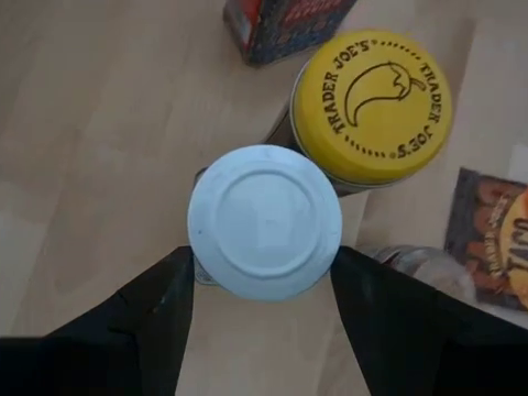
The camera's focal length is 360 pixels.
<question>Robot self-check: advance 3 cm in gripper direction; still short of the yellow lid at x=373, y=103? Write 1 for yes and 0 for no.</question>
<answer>0</answer>
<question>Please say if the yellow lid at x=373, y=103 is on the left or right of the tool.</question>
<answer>right</answer>
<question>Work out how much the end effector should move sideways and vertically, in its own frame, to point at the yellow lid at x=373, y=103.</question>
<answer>3.4 cm to the right, 4.6 cm up</answer>
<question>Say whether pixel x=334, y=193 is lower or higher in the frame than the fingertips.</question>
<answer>higher</answer>
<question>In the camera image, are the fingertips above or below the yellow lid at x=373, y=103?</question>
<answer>below</answer>
